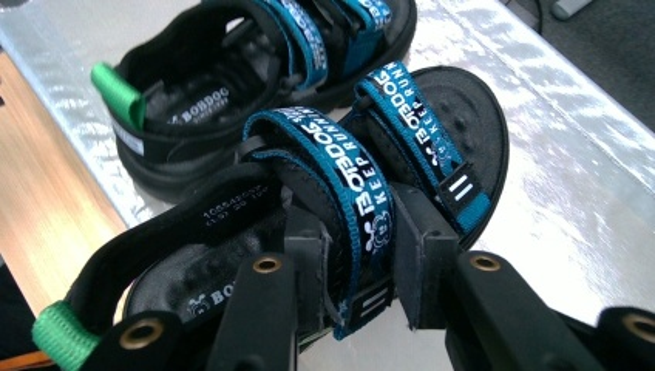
Which is further off, the spot at pixel (425,300) or the spot at pixel (25,323)?
A. the spot at pixel (425,300)
B. the spot at pixel (25,323)
B
Which is further off, the spot at pixel (158,129) or the spot at pixel (365,181)?
A. the spot at pixel (365,181)
B. the spot at pixel (158,129)
B
Which is further off, the spot at pixel (359,254) or the spot at pixel (470,28)?
A. the spot at pixel (470,28)
B. the spot at pixel (359,254)
A
